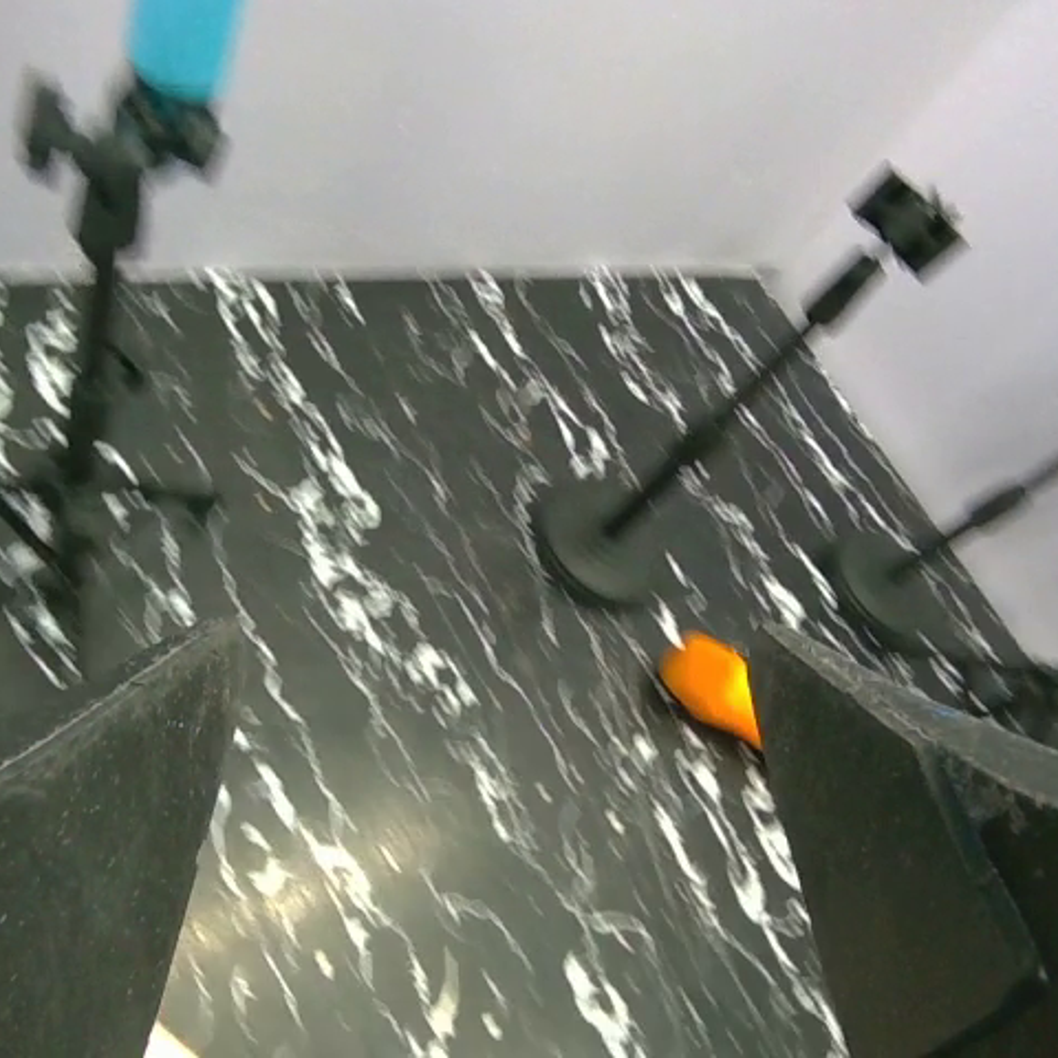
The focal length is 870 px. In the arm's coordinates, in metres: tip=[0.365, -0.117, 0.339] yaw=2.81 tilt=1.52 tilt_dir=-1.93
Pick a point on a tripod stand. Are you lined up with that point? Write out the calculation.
Tripod stand: pixel (153, 133)
Going straight down, the gripper lands at: (182, 963)
Error right in the image ≈ -0.093 m
Error up in the image ≈ 0.185 m
Image right, in the arm's axes = (cos(yaw), sin(yaw)) = (cos(2.81), sin(2.81)) = (-0.946, 0.326)
Image up, in the arm's axes = (-sin(yaw), cos(yaw)) = (-0.326, -0.946)
Move = error right * image right + error up * image up = -0.093 * (-0.946, 0.326) + 0.185 * (-0.326, -0.946) = (0.028, -0.205) m
Target = tip + move = (0.365, -0.117) + (0.028, -0.205) = (0.393, -0.322) m
Distance to move = sqrt(0.028^2 + (-0.205)^2) = 0.207 m
Lined up (within 0.02 m)? 0.207 >= 0.02, so no
